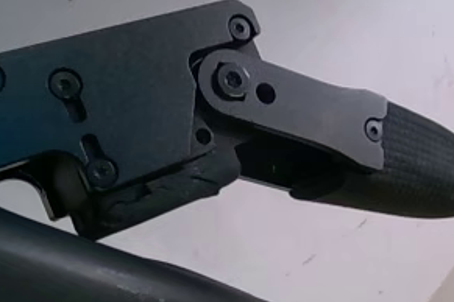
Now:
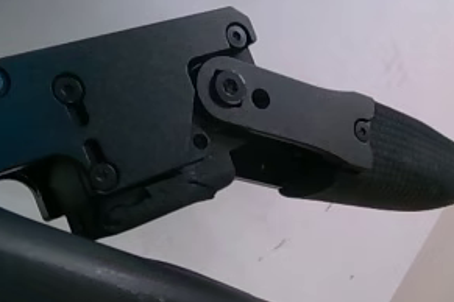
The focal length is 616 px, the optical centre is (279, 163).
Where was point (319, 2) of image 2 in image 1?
[369, 14]
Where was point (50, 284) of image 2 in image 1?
on the gripper
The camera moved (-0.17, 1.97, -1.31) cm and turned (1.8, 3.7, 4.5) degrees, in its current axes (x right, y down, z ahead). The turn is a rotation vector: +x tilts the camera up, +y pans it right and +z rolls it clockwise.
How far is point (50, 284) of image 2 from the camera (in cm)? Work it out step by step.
Same point in image 1: it moves with the camera, so can't triangulate
Depth ≈ 6.0 cm
